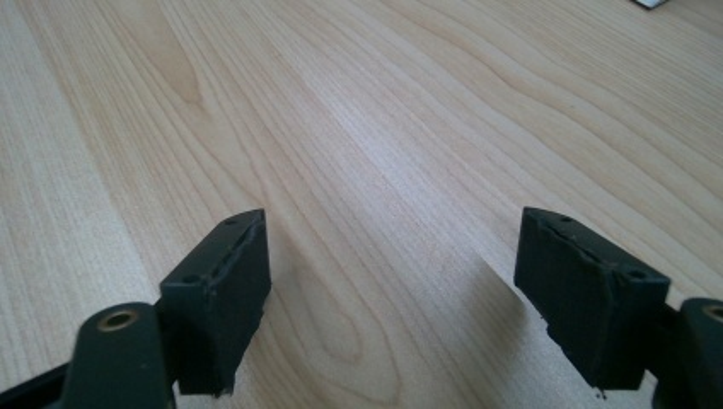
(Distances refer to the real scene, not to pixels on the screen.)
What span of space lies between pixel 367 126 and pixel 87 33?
0.414 feet

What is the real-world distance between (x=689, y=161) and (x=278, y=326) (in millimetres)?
153

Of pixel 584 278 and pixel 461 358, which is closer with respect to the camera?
pixel 584 278

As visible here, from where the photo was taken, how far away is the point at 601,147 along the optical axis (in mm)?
135

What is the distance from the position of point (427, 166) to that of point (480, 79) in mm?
51

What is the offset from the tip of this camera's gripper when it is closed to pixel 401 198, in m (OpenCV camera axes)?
(0.004, -0.008, 0.008)

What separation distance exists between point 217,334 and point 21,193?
101 mm

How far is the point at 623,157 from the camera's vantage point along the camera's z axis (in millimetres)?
133

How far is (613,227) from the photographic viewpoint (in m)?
0.118

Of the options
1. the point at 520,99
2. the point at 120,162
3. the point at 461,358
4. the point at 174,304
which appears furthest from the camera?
the point at 520,99

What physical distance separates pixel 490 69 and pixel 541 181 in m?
0.056

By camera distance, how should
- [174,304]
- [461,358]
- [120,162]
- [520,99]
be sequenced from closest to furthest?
[174,304] < [461,358] < [120,162] < [520,99]

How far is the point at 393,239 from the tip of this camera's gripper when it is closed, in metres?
0.004

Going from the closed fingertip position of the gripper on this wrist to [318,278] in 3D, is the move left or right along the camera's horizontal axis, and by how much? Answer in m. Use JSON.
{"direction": "left", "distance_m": 0.021}

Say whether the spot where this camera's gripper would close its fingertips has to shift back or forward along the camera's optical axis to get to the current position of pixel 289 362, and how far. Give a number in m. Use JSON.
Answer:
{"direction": "back", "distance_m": 0.018}

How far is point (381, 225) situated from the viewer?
0.115 metres

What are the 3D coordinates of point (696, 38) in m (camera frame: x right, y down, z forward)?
(0.155, -0.077, 0.170)

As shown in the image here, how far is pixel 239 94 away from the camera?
0.140 meters

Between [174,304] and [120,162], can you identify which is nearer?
[174,304]

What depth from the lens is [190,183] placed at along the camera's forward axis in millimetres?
120

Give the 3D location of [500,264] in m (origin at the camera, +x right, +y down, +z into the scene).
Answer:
(0.041, 0.018, 0.110)

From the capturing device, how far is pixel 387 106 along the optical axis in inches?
5.53

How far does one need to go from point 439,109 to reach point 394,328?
0.272 feet

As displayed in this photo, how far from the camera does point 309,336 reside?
0.098 m

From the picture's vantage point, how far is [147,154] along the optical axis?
12.5cm

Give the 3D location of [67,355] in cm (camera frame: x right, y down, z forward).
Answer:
(-7.4, 3.8, 9.3)

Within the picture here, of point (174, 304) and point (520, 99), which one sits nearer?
point (174, 304)
